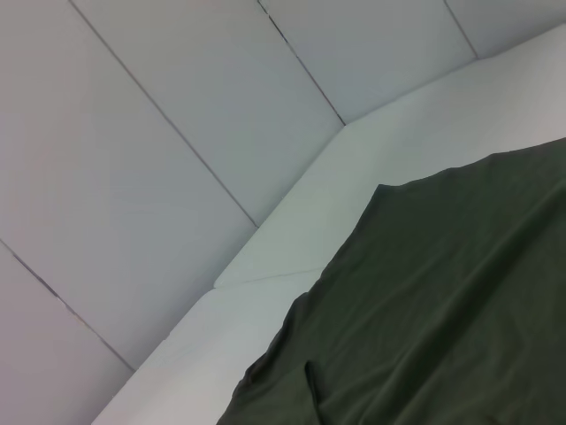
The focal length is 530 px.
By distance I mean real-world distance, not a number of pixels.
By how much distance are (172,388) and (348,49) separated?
87.4 centimetres

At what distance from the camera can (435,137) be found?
927 mm

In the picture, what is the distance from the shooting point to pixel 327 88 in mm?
1418

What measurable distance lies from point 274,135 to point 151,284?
47.4 centimetres

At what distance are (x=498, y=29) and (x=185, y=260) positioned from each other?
0.793 meters

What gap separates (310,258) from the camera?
864 mm

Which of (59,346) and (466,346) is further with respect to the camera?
(59,346)

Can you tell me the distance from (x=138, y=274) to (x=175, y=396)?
372 mm

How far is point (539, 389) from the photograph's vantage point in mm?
369

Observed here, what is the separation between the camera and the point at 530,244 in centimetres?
50.9

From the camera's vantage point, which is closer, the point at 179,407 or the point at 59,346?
the point at 179,407

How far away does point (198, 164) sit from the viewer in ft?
3.947

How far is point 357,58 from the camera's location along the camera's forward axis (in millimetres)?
1300

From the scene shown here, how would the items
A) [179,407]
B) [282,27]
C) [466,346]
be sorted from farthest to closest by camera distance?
[282,27], [179,407], [466,346]

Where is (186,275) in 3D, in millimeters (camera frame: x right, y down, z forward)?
(-220, 133, 1164)

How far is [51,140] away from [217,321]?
1.558 ft

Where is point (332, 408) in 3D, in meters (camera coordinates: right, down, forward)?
(0.042, 0.178, 0.496)

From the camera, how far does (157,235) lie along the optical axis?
3.730ft

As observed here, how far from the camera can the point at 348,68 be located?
1.335m

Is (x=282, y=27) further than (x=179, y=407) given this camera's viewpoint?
Yes

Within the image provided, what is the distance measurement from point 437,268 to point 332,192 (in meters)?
0.503

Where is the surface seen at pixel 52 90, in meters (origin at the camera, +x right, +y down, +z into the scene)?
(-0.450, -0.237, 1.037)

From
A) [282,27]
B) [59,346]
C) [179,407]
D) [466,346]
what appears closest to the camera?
[466,346]
